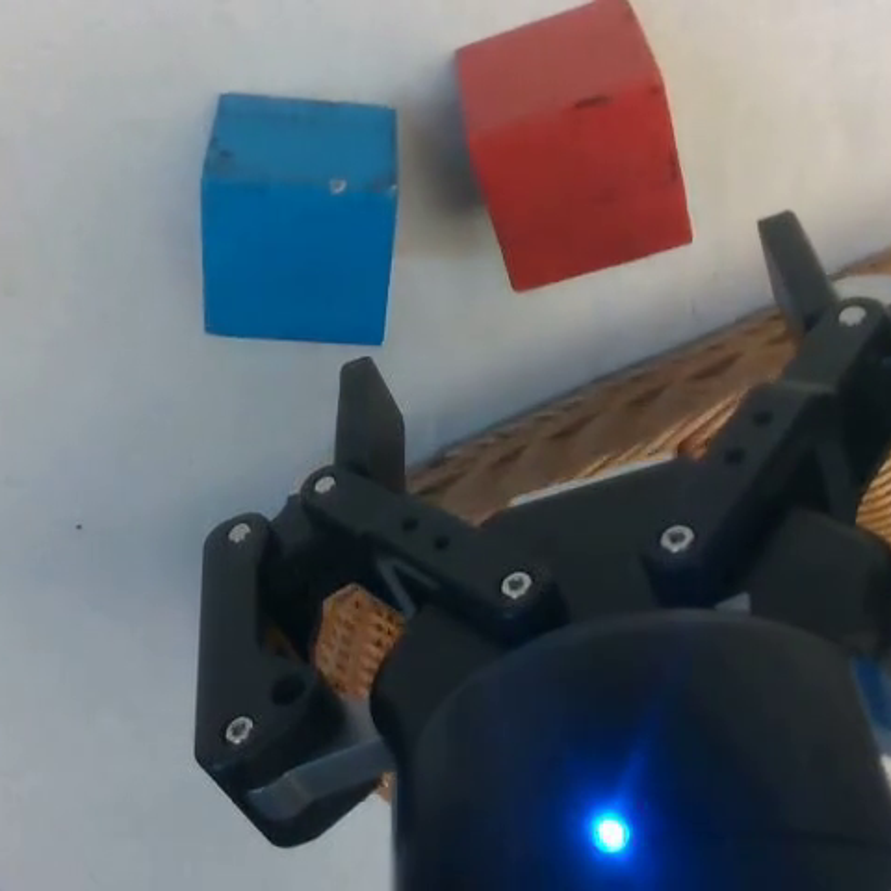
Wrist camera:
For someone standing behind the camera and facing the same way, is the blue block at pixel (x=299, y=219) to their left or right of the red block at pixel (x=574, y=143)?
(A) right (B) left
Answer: (B) left
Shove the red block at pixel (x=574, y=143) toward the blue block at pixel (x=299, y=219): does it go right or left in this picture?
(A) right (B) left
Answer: (B) left
